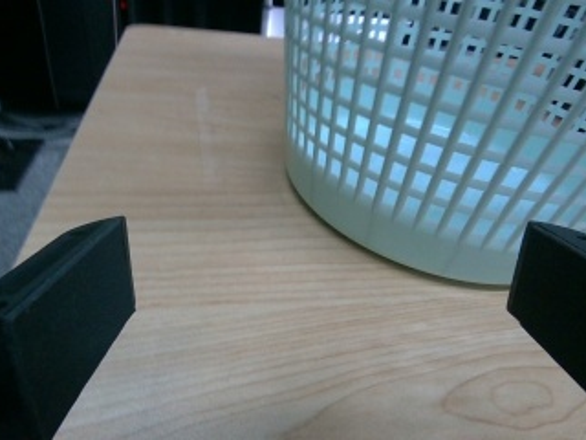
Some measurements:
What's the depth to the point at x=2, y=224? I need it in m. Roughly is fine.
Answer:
0.98 m
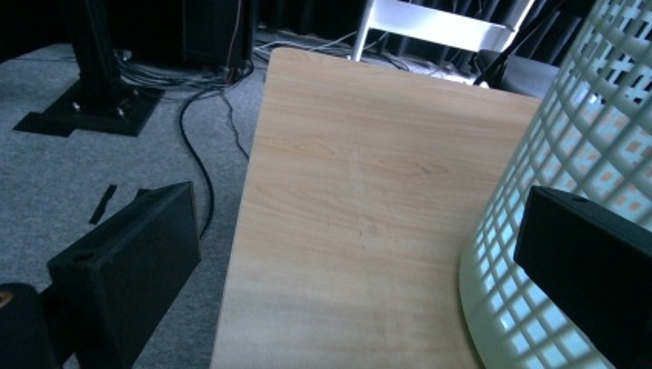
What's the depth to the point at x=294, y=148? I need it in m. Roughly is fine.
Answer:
0.26 m
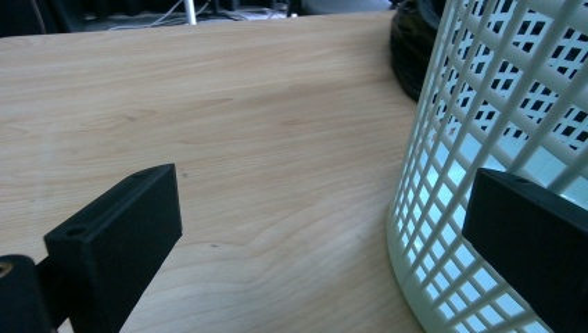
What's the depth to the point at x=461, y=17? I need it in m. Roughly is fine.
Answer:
0.10 m
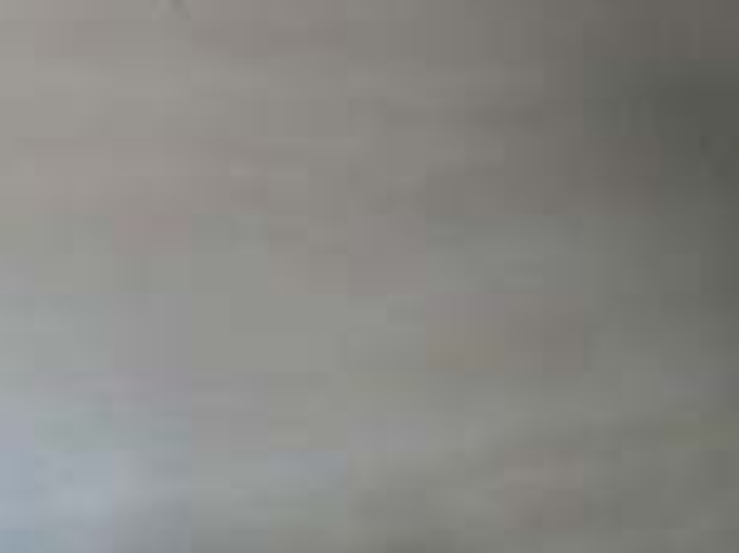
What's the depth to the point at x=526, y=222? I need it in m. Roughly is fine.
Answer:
0.24 m
